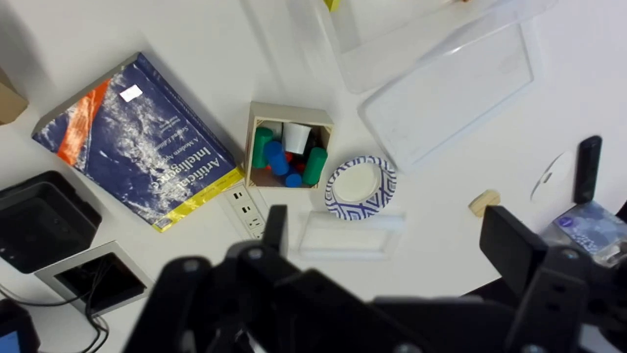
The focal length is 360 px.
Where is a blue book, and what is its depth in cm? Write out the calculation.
Position in the image: (142, 137)
Opposite edges: (82, 90), (190, 212)
Apparent span = √((190 - 82)² + (212 - 90)²) = 163 px
Real span ≈ 24.0 cm
Depth = focal length × real span / apparent span = 360 × 24.0 / 163 = 53.0 cm
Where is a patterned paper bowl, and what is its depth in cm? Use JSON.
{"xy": [360, 214], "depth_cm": 77.0}
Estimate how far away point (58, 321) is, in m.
0.734
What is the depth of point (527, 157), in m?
0.836
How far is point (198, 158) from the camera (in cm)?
57.5
